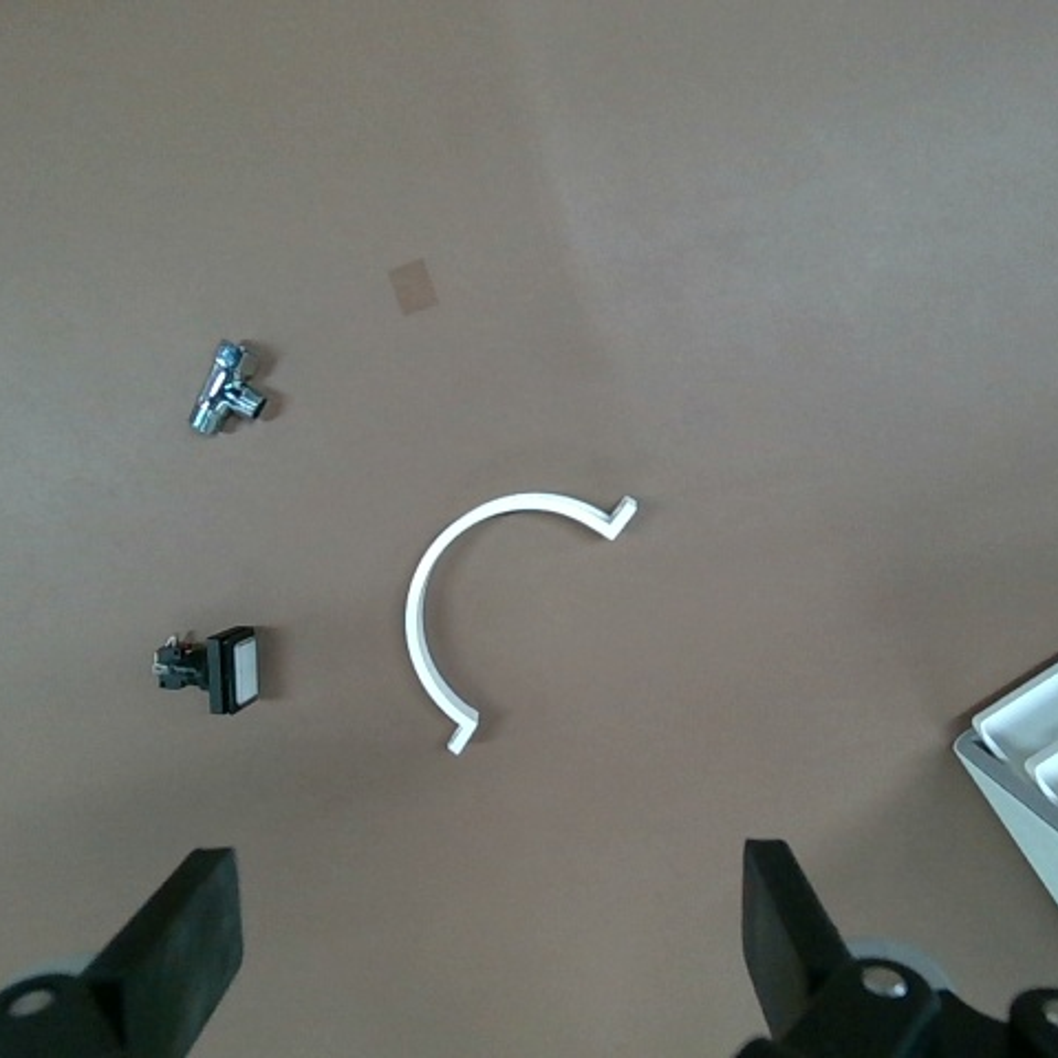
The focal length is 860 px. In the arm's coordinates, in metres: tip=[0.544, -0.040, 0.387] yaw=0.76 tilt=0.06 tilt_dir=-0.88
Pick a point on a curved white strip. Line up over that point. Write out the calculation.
Curved white strip: at (602, 523)
Where the gripper would land: (536, 544)
Error right in the picture ~ 0.042 m
Error up in the picture ~ 0.015 m
Picture right, in the arm's axes = (cos(yaw), sin(yaw)) = (cos(0.76), sin(0.76)) = (0.725, 0.689)
Picture up, in the arm's axes = (-sin(yaw), cos(yaw)) = (-0.689, 0.725)
Move = error right * picture right + error up * picture up = 0.042 * (0.725, 0.689) + 0.015 * (-0.689, 0.725) = (0.020, 0.040) m
Target = tip + move = (0.544, -0.040) + (0.020, 0.040) = (0.564, 0.000) m
Distance to move = sqrt(0.020**2 + 0.040**2) = 0.045 m
Lined up before the move (within 0.02 m)? 0.045 >= 0.02, so no
